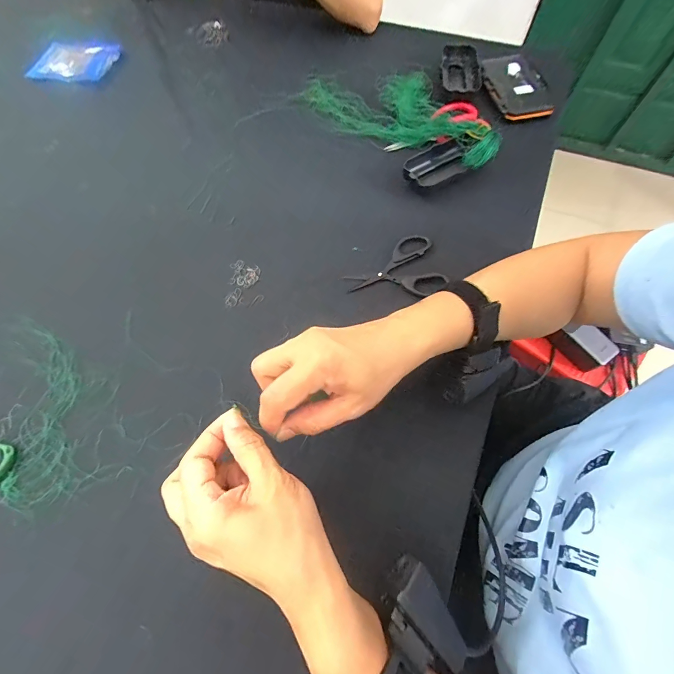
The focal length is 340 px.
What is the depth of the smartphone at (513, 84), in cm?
49.8
